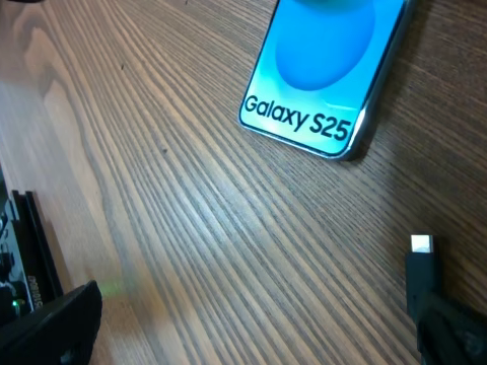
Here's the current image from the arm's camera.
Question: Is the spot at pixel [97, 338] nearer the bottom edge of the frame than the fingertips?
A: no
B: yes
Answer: B

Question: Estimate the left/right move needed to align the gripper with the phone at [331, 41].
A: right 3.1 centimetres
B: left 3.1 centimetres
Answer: A

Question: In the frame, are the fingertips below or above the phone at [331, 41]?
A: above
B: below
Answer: B

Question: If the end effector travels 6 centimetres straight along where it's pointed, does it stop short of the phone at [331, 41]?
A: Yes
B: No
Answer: A

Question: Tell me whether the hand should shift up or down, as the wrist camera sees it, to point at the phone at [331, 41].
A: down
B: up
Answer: B

